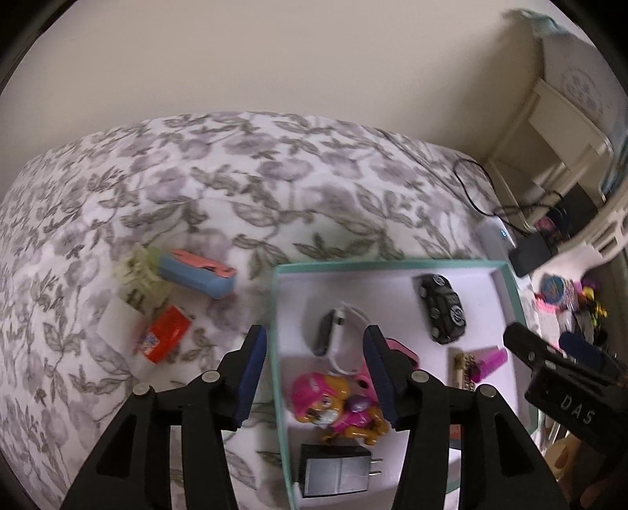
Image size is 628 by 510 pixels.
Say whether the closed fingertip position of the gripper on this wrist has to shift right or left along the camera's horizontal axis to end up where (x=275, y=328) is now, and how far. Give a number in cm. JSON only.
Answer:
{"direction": "left", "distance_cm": 2.8}

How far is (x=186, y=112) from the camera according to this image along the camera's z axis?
0.336 metres

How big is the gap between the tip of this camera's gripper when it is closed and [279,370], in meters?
0.060

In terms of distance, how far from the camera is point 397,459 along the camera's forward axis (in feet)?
0.513

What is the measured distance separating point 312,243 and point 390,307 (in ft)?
0.332

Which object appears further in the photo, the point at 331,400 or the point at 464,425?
the point at 331,400

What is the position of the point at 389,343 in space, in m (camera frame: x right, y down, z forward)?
(0.059, 0.056, 0.172)

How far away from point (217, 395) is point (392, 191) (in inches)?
12.09

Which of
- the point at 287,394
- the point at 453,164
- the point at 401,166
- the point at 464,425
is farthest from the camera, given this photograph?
the point at 453,164

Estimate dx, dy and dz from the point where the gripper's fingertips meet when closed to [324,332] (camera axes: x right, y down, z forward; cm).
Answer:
(0.9, 1.4, 5.3)

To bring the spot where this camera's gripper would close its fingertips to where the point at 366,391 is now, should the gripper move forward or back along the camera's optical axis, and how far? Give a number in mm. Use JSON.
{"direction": "forward", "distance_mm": 33}

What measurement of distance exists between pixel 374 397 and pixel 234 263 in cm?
17.0

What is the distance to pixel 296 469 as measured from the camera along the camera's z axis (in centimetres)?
14.6

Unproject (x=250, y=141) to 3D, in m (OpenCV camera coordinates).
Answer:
(-0.091, -0.186, 0.308)

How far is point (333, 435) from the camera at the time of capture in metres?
0.157

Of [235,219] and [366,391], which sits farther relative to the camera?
[235,219]

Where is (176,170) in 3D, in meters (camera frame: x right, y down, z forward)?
(-0.183, -0.133, 0.266)

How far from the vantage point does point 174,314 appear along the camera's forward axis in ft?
0.569

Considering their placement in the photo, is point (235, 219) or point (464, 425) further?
point (235, 219)

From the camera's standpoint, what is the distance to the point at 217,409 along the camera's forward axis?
0.067m

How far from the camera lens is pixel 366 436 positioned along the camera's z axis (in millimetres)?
143

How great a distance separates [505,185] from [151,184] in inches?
26.01

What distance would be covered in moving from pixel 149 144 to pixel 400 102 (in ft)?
1.494

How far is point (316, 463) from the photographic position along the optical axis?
12.8 cm

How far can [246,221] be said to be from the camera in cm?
24.3

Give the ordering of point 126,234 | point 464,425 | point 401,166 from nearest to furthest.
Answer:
point 464,425
point 126,234
point 401,166

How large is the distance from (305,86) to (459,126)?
1.103 feet
